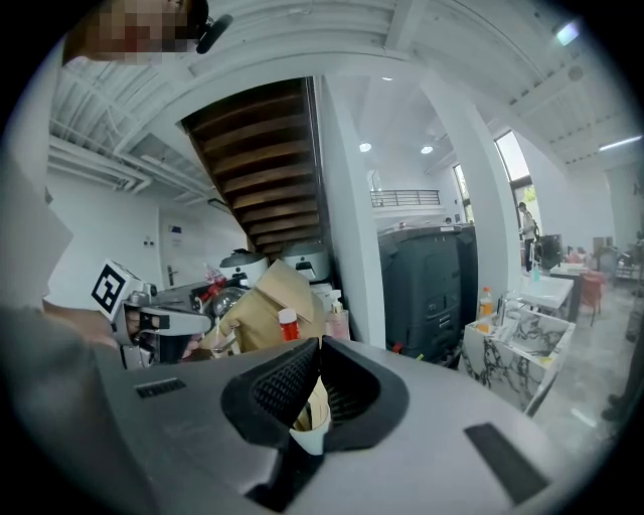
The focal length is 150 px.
depth gap the point at column 411, row 150 vs the point at column 322, row 319 - 11.8 feet.
the point at column 411, row 218 camera range - 16.9 feet.
farther object (the point at column 272, row 328 | the point at column 315, row 230) - The point at column 315, row 230.
